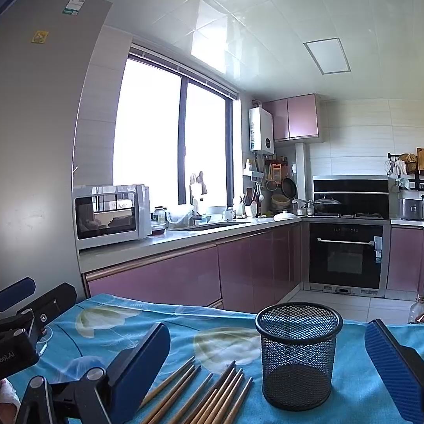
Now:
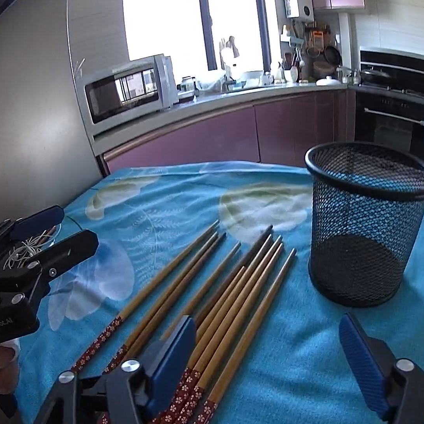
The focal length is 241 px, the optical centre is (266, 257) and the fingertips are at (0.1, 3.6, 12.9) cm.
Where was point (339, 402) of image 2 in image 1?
out of view
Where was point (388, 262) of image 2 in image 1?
[318, 380]
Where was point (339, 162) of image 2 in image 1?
[278, 319]
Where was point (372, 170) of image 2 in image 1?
[302, 322]
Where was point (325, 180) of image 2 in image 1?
[267, 336]
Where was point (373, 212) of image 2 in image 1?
[303, 350]
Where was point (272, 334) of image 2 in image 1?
out of view
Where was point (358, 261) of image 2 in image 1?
[297, 381]
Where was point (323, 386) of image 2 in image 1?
out of view
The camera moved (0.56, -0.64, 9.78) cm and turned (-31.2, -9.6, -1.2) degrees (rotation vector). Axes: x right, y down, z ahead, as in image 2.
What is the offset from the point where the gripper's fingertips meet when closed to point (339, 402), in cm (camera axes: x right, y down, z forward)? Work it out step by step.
In image 1: out of view, so can't triangulate
Depth ≈ 12.1 cm
Right of the camera ≈ 4.4 cm
Down from the camera ≈ 8.7 cm
From the fingertips = (right, down, depth) - fingertips = (4.4, 8.7, 12.1) - (0.1, 3.6, 12.9) = (4.3, 5.1, -0.8) cm
Between the fingers? no
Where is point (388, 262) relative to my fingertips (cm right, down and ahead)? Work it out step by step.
In image 1: (318, 380)
Lens distortion: too large to triangulate
Depth ≈ 14.4 cm
Right of the camera ≈ 8.1 cm
Down from the camera ≈ 0.3 cm
From the fingertips = (right, down, depth) - fingertips = (8.1, 0.3, 14.4) - (0.1, 3.6, 12.9) = (8.0, -3.3, 1.5) cm
Between the fingers? no
